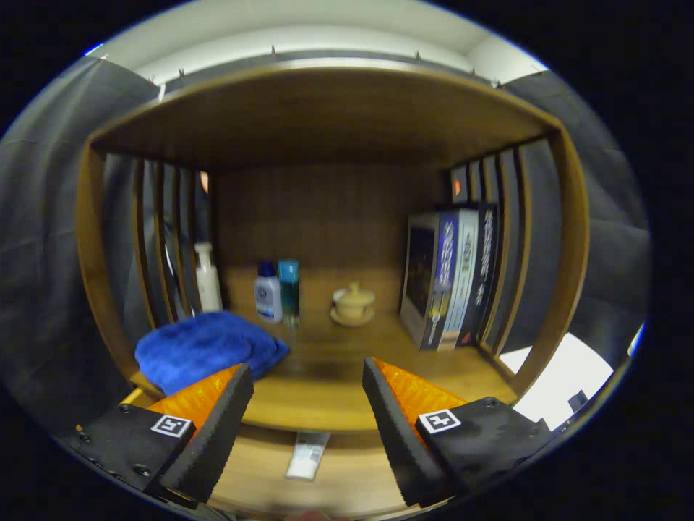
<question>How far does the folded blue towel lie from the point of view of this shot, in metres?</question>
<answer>0.239 meters</answer>
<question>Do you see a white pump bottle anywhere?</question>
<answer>yep</answer>
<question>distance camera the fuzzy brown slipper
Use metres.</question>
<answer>This image doesn't seem to have a fuzzy brown slipper in it.</answer>
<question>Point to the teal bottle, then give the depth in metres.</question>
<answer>288,289, 0.427 meters</answer>
